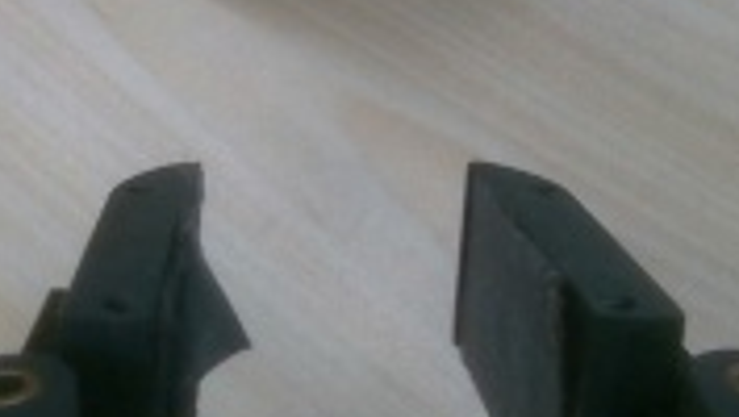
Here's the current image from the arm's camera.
Query: Find the distance between the point at [131, 273] and the camera.
Result: Maybe 79 millimeters.
Query: Is the point at [549, 402] nearer the camera than the point at [411, 131], or is it the reverse?
Result: The point at [549, 402] is closer to the camera.
Query: What distance separates the point at [39, 131] from the camera?
Result: Looks like 160 millimeters.
Query: What's the camera's distance to the point at [494, 156]?
Result: Around 164 millimeters.
Query: What is the depth value of the point at [85, 102]?
Result: The camera is 163 millimeters from the point at [85, 102].
Query: From the viewpoint of this shot, is the point at [336, 352] under 60 millimeters away?
Result: Nope.
Query: Find the real distance, not the image one, between the point at [336, 352] and the point at [494, 156].
Result: I get 45 millimeters.
